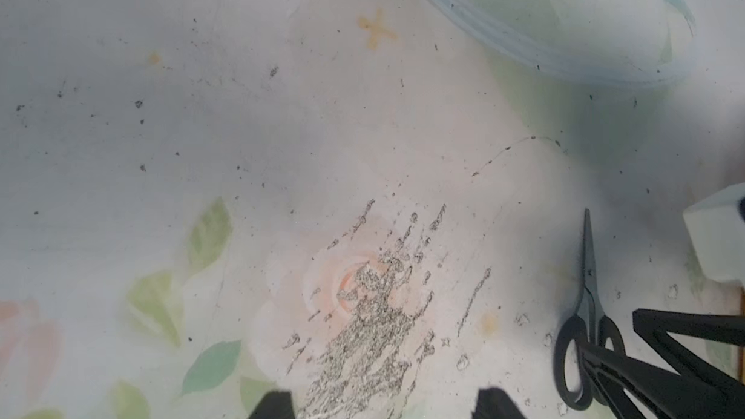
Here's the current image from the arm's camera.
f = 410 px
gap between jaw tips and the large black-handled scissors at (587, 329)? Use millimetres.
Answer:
I'd put it at 223 mm.
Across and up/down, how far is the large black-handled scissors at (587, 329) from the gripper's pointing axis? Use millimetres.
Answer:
You'd move 134 mm to the right and 124 mm down.
